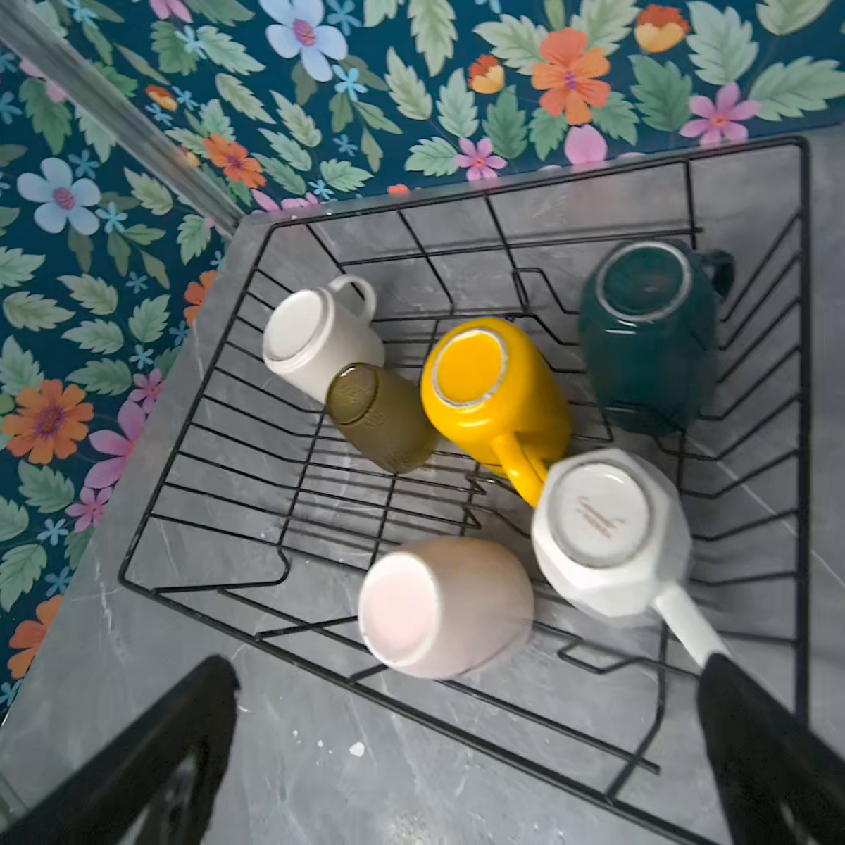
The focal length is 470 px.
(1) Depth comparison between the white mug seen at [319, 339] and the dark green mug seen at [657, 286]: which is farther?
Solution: The white mug is the farther one.
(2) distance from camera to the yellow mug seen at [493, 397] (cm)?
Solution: That's 27.4 centimeters.
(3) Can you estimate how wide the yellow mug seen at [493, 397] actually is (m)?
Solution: About 0.071 meters.
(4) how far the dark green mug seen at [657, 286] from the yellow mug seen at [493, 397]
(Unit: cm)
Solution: Estimated: 10.0 centimeters.
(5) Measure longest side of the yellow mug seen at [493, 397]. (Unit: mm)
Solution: 111 millimeters.
